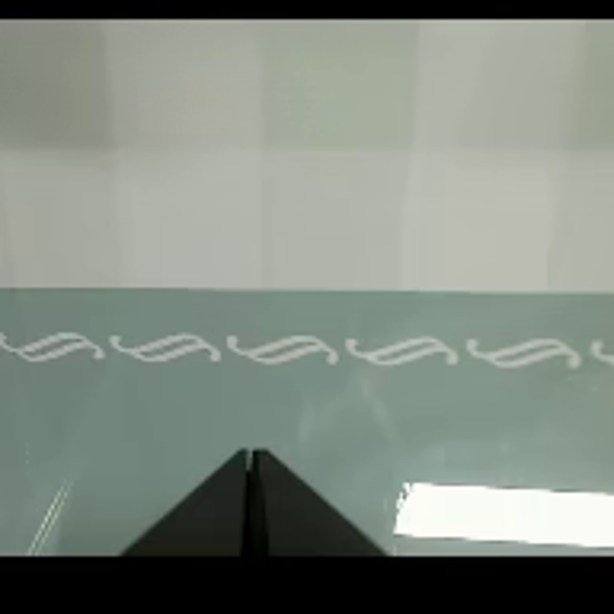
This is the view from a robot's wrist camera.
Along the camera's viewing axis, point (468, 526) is 26 cm out.
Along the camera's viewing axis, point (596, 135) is 21 cm out.
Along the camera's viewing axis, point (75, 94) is 20 cm out.
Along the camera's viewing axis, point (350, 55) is 20 cm out.
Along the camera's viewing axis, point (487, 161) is 21 cm out.
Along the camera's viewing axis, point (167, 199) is 21 cm out.
